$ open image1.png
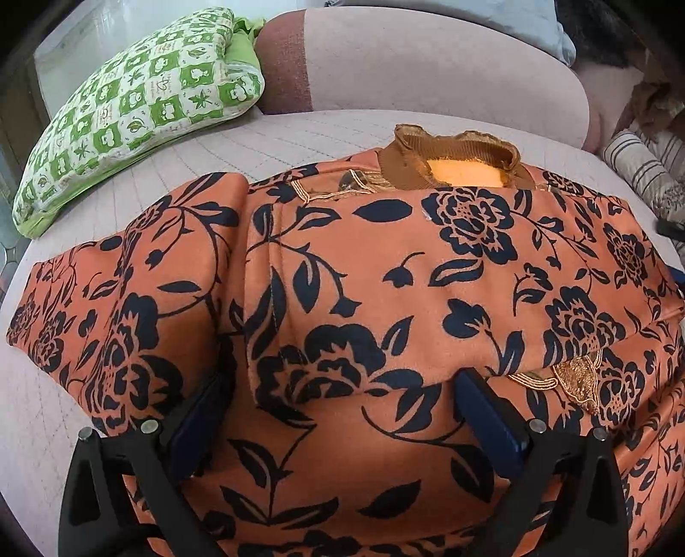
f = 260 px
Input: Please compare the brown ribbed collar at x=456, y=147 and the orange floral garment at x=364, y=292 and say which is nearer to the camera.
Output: The orange floral garment
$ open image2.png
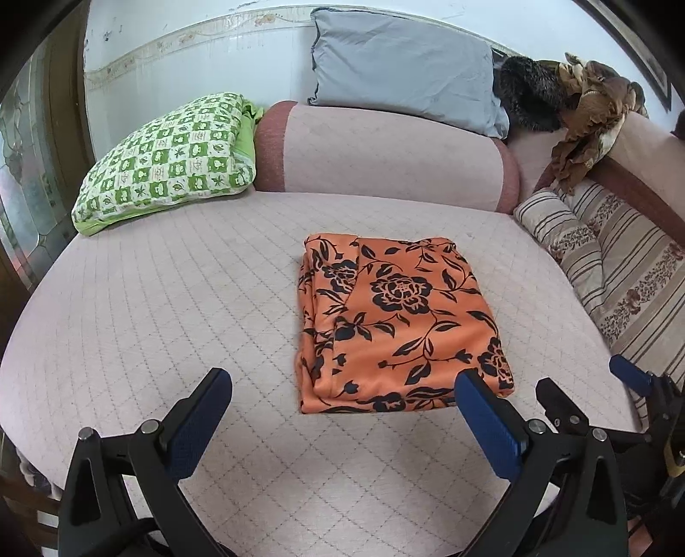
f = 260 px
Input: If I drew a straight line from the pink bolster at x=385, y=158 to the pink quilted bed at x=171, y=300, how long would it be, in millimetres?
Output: 581 mm
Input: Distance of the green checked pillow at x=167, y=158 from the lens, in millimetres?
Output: 436 mm
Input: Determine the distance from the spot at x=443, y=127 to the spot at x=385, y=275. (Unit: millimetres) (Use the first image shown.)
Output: 300 mm
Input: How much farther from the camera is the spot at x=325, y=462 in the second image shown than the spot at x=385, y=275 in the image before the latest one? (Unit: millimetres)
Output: 103 mm
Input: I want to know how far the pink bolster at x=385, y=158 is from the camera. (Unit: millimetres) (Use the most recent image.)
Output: 603 mm
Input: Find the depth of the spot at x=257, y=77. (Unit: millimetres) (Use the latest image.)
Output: 626 mm
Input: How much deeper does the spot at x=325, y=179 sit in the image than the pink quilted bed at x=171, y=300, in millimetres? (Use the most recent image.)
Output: 293 mm
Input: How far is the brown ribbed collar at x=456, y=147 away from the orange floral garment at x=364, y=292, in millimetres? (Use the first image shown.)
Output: 180 mm
